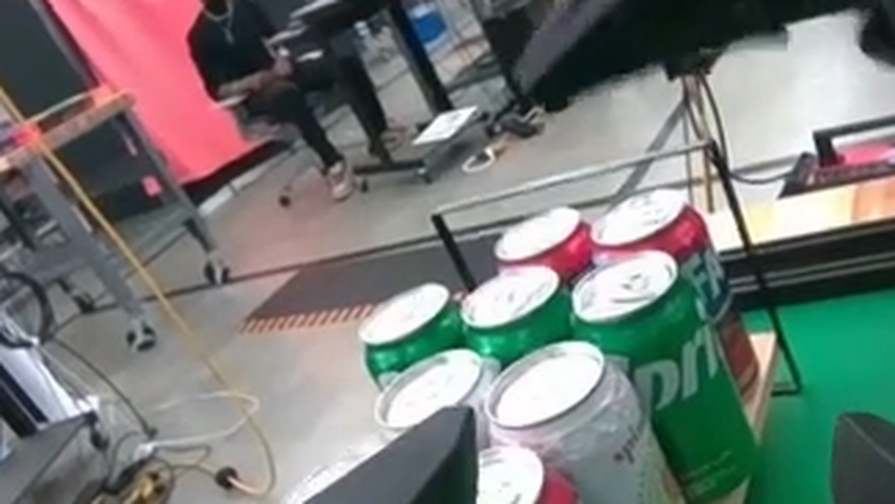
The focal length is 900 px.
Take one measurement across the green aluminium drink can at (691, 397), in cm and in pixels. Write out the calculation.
Actual size ≈ 13.0 cm
Edges: (605, 265), (746, 479)
Size in pixels = √((746 - 605)² + (479 - 265)²) = 256 px
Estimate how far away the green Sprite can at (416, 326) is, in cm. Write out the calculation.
Actual size ≈ 5.7 cm
Edges: (364, 355), (456, 306)
Size in pixels = √((456 - 364)² + (355 - 306)²) = 104 px
Distance = focal length × actual size / size in pixels = 900 × 5.7 / 104 = 49.3 cm
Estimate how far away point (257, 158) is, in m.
5.570
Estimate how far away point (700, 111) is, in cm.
120.2
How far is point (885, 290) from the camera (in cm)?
62.9
